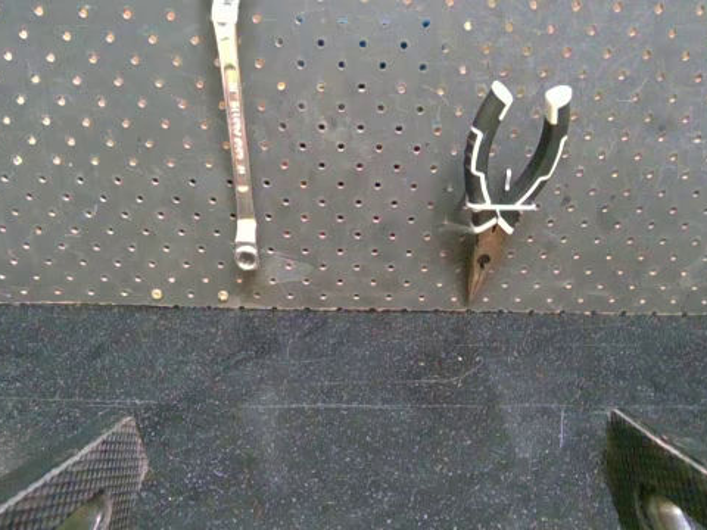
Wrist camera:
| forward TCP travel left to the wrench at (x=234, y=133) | 237 mm |
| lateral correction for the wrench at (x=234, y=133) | Left |
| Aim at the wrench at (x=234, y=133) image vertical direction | Up |
